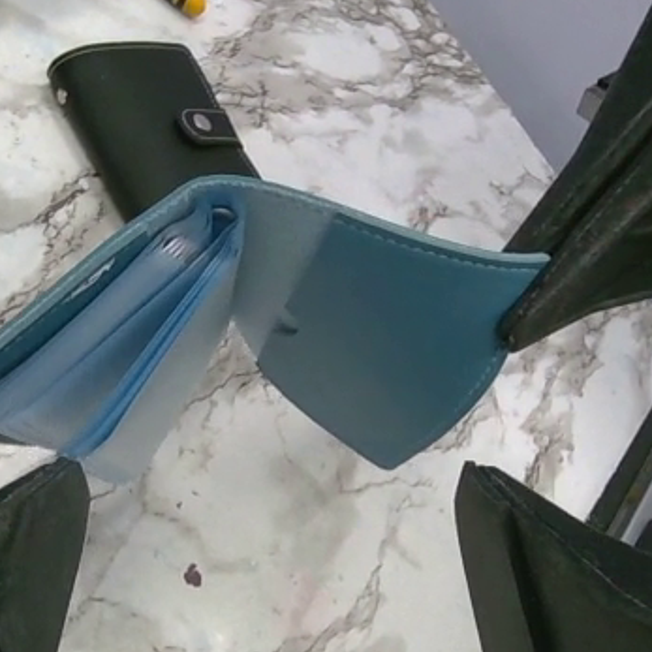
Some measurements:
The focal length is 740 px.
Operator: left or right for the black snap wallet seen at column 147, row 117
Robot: left
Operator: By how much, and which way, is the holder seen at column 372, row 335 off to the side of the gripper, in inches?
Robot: 1.0 in to the right
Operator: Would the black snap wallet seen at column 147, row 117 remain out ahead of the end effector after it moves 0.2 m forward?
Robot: yes
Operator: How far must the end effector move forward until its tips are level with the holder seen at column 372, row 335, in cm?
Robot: approximately 4.9 cm
